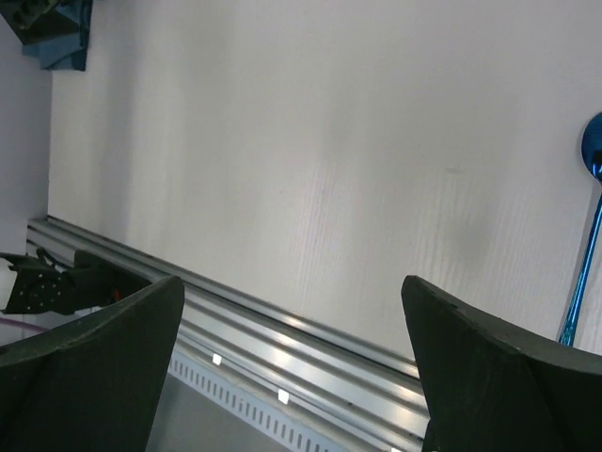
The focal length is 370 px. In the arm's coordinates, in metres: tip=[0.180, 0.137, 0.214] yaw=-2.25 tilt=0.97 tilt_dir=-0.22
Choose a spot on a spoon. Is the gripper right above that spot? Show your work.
Spoon: pixel (593, 136)
Where the gripper would land: (421, 244)
Error right in the picture ≈ 0.117 m
Error up in the picture ≈ 0.080 m
Picture right, in the arm's axes = (cos(yaw), sin(yaw)) = (cos(-2.25), sin(-2.25)) = (-0.628, -0.778)
Picture up, in the arm's axes = (-sin(yaw), cos(yaw)) = (0.778, -0.628)
Move = error right × picture right + error up × picture up = 0.117 × (-0.628, -0.778) + 0.080 × (0.778, -0.628) = (-0.011, -0.141) m
Goal = tip + move = (0.180, 0.137) + (-0.011, -0.141) = (0.169, -0.004) m
Distance to move = √((-0.011)² + (-0.141)²) = 0.141 m
Lined up (within 0.02 m)? 0.141 ≥ 0.02, so no
